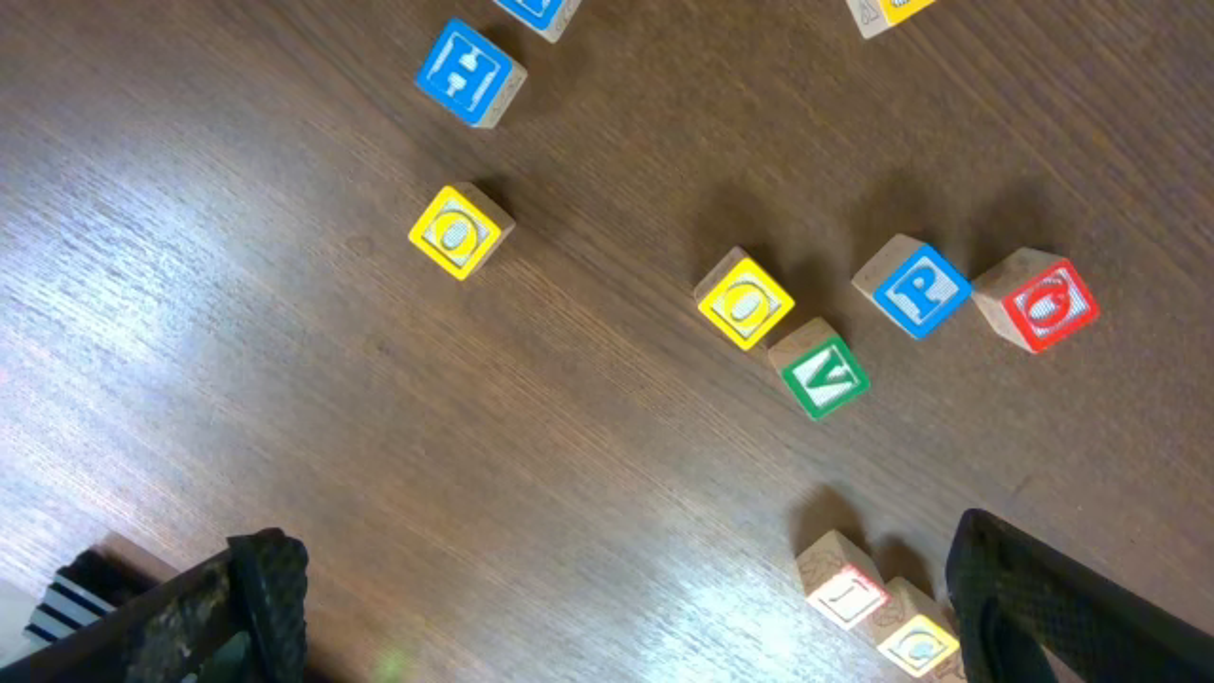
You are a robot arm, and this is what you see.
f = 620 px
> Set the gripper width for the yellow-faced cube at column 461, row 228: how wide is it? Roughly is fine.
32 mm
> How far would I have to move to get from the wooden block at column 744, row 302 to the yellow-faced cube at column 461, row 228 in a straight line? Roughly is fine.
125 mm
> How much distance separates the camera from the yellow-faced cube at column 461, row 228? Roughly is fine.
263 mm
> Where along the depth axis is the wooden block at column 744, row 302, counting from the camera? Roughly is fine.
263 mm
